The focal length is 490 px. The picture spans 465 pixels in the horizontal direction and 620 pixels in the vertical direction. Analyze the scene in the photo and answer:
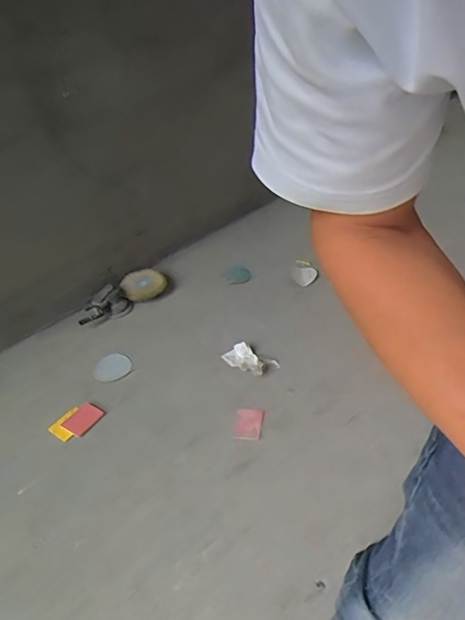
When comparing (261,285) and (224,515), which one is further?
(261,285)

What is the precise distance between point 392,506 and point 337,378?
15.75 inches

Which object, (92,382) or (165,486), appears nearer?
(165,486)

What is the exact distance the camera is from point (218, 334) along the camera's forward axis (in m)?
1.620

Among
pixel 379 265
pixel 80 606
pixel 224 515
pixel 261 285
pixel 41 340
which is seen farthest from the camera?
pixel 261 285

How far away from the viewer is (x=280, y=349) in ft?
5.120

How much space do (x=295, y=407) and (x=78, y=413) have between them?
1.964 feet

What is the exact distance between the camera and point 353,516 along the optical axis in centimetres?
111.3

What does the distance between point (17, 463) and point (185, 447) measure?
0.424 meters

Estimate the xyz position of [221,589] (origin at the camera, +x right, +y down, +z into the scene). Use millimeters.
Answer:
(-22, 569, 1008)

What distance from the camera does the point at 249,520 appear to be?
112.0cm

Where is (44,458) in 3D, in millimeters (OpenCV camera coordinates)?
(-481, 378, 1261)

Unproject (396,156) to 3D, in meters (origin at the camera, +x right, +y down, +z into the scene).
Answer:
(0.095, -0.089, 0.286)

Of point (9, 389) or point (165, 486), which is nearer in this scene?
point (165, 486)

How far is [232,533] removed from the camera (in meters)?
1.097

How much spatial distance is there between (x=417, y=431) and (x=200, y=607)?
2.126ft

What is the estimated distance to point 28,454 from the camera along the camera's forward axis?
1270 millimetres

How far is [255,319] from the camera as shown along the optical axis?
167.6 cm

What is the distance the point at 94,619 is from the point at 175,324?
89.8 cm

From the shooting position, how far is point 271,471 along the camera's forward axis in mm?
1213

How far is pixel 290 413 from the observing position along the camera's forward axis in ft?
4.430

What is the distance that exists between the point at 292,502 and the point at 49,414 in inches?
27.09

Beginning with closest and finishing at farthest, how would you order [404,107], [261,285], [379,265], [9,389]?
[404,107], [379,265], [9,389], [261,285]
